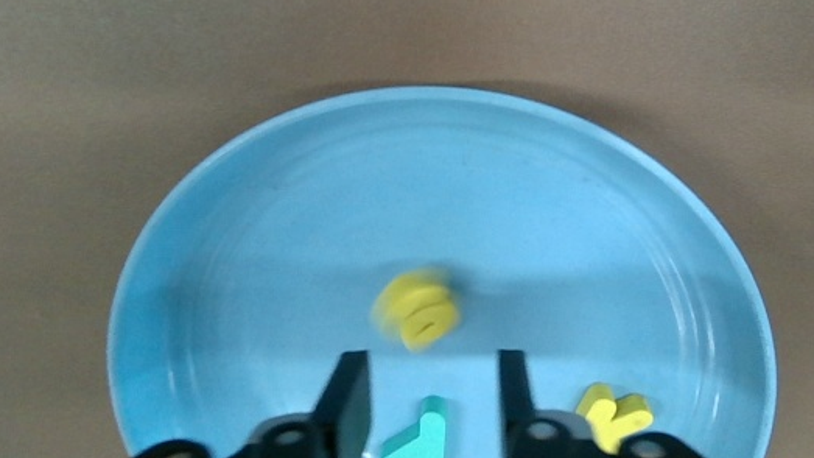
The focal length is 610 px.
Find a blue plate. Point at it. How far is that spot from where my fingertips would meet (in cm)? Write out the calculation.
Where the fingertips would meet: at (433, 384), depth ≈ 16.4 cm
Blue plate: at (585, 262), depth ≈ 18.2 cm
Forward = object depth - fingertip depth = 18.2 - 16.4 = 1.8 cm
Right of the fingertips ≈ 4.5 cm
Down from the fingertips ≈ -3.0 cm
Distance = √(forward² + right² + down²) = √(1.8² + 4.5² + (-3.0)²) = 5.7 cm
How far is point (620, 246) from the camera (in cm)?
17.9
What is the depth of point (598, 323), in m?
0.189
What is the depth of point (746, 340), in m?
0.174
